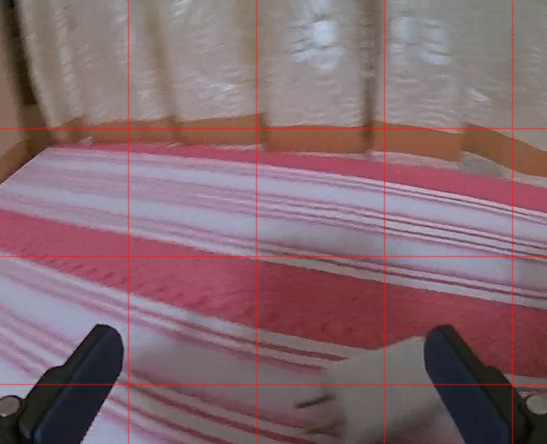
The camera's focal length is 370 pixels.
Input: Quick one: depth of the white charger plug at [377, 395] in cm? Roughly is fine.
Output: 13
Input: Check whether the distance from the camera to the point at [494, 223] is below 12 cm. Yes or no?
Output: no
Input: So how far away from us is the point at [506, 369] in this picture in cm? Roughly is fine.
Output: 15
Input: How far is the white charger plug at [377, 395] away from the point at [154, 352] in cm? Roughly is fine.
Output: 11
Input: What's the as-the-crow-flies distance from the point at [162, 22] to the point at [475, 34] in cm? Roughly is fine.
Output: 29
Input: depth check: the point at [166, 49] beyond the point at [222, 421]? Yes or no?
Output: yes
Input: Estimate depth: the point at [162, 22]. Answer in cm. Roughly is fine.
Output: 29
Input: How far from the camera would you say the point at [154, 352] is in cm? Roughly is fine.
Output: 17
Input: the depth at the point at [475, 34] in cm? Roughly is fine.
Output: 26
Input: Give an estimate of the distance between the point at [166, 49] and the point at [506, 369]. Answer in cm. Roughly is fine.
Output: 36
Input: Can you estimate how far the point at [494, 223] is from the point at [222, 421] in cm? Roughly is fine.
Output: 24
